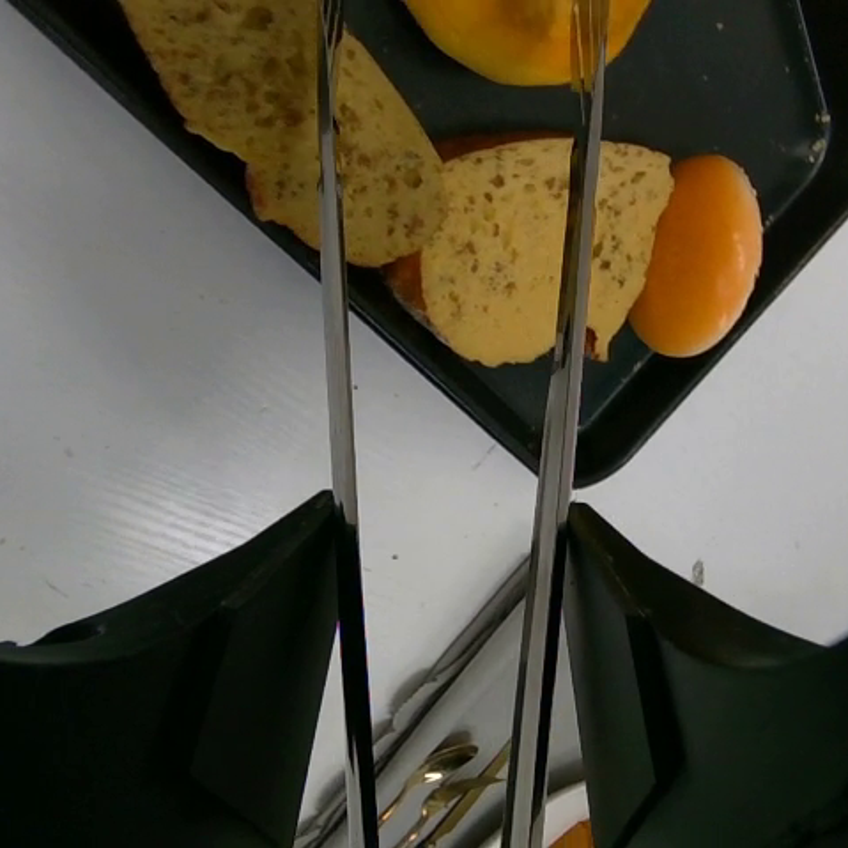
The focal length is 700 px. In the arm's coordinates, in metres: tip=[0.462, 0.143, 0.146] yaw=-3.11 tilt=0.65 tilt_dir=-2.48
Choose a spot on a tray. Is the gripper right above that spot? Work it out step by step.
Tray: at (770, 84)
Spot straight below the gripper: (273, 322)
Error right in the picture ≈ 0.232 m
Error up in the picture ≈ 0.071 m
Picture right, in the arm's axes = (cos(yaw), sin(yaw)) = (cos(-3.11), sin(-3.11)) = (-1.000, -0.032)
Picture up, in the arm's axes = (-sin(yaw), cos(yaw)) = (0.032, -1.000)
Move = error right × picture right + error up × picture up = 0.232 × (-1.000, -0.032) + 0.071 × (0.032, -1.000) = (-0.230, -0.078) m
Target = tip + move = (0.462, 0.143) + (-0.230, -0.078) = (0.232, 0.065) m
Distance to move = √((-0.230)² + (-0.078)²) = 0.243 m
Lined up (within 0.02 m)? 0.243 ≥ 0.02, so no
